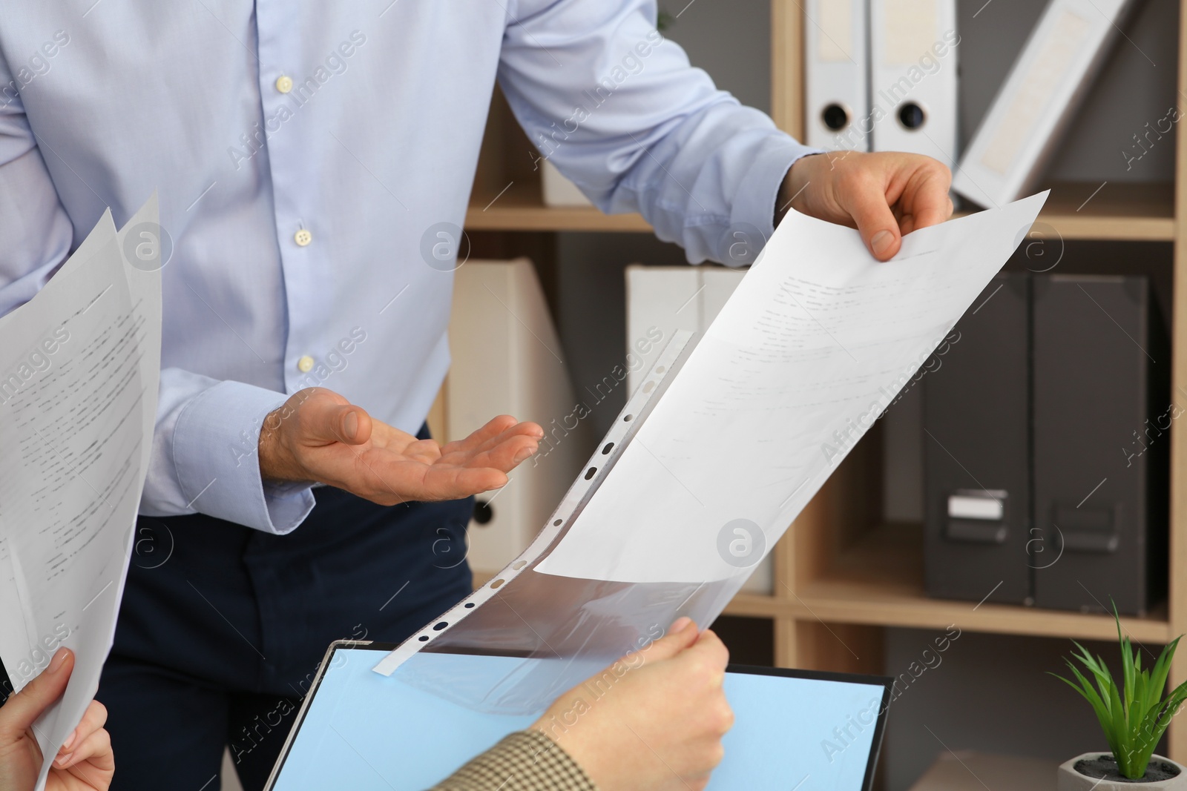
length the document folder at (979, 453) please 1.0 ft.
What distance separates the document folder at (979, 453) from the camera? 5.3 ft.
